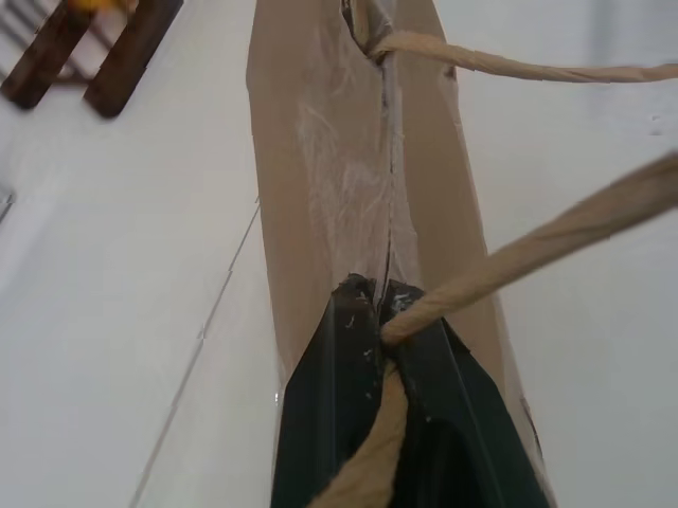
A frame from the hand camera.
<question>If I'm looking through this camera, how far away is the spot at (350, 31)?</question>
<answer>around 12.3 centimetres</answer>
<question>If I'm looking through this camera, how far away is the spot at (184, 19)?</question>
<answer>around 36.2 centimetres</answer>
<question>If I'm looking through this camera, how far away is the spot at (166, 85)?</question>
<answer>around 33.7 centimetres</answer>
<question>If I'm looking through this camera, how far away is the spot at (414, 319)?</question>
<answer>around 7.2 centimetres</answer>
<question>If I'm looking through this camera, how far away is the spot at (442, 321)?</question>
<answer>around 7.3 centimetres</answer>
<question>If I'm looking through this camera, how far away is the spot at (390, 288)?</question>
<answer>around 8.2 centimetres</answer>
